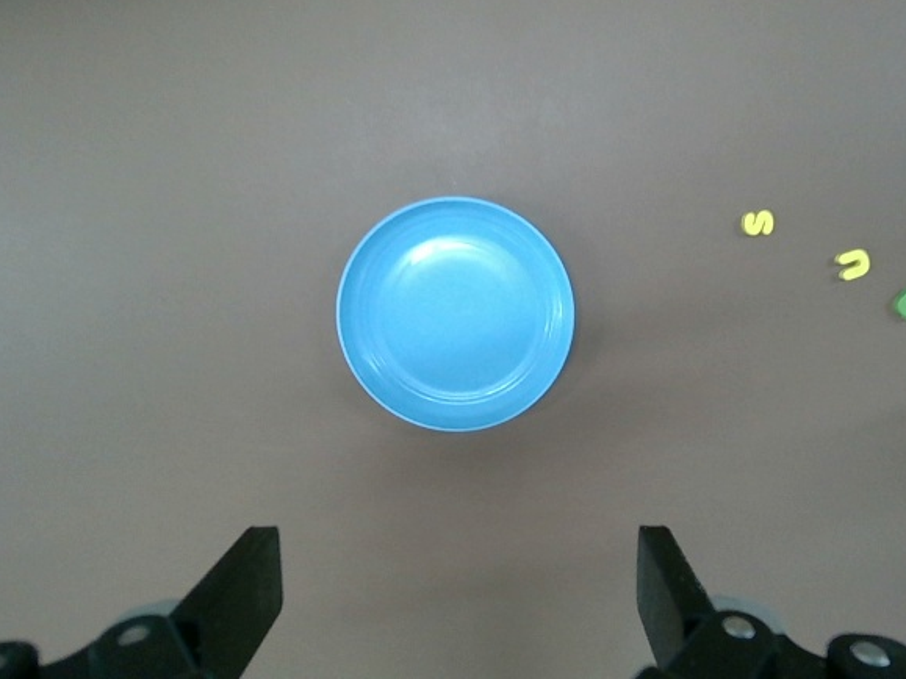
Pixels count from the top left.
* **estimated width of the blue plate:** 19.7cm
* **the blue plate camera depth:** 51.9cm
